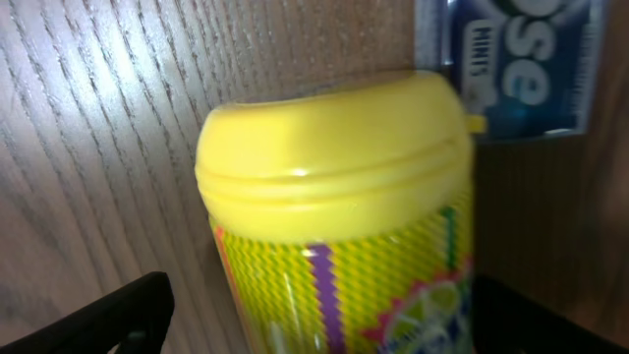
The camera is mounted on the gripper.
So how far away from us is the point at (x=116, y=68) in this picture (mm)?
91 mm.
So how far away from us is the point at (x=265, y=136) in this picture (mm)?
53 mm.
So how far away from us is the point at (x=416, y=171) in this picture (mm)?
53 mm.
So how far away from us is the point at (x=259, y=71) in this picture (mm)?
93 mm.
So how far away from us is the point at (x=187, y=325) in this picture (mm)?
123 mm.
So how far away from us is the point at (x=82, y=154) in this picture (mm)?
99 mm.
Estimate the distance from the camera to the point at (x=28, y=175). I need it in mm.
101 mm.
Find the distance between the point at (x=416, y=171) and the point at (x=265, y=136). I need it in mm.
25 mm.
